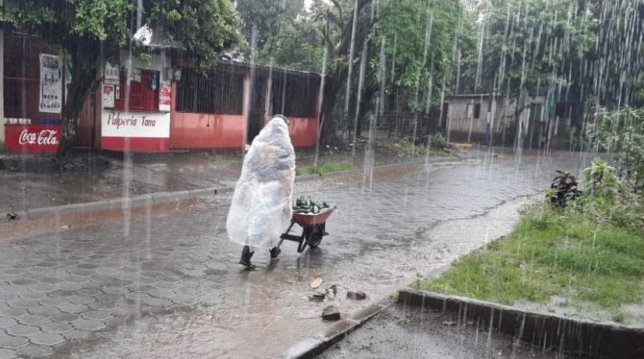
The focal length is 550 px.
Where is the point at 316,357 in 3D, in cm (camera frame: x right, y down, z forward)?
(-4, 137, 420)

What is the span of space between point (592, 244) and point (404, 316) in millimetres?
3489

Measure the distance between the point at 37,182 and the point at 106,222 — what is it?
3.34 metres

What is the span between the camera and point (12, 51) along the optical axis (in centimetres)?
1336

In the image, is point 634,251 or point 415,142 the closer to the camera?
point 634,251

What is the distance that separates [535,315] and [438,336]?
0.85 metres

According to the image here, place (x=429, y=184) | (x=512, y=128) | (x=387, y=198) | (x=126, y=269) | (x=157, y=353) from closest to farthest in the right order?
(x=157, y=353) → (x=126, y=269) → (x=387, y=198) → (x=429, y=184) → (x=512, y=128)

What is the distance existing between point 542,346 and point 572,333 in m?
0.27

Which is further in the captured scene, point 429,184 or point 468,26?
point 468,26

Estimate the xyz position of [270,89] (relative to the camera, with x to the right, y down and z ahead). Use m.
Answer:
(-1.98, -3.48, 21.19)

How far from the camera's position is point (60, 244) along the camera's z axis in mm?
7207

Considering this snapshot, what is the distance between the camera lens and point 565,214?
885 cm

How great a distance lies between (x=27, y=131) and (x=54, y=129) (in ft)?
2.25

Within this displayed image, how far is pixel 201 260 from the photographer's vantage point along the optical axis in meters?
6.77

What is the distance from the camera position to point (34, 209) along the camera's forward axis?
8.98 meters

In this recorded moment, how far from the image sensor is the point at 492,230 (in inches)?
372

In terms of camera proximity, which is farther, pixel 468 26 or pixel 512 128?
pixel 512 128

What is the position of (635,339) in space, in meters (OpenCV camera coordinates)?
(2.52, 1.28, 4.41)

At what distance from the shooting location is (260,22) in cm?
2947

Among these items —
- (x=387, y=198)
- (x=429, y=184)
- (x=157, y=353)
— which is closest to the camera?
(x=157, y=353)

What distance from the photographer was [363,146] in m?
24.5

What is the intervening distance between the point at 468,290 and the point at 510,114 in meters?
31.1

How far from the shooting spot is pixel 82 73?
12740mm
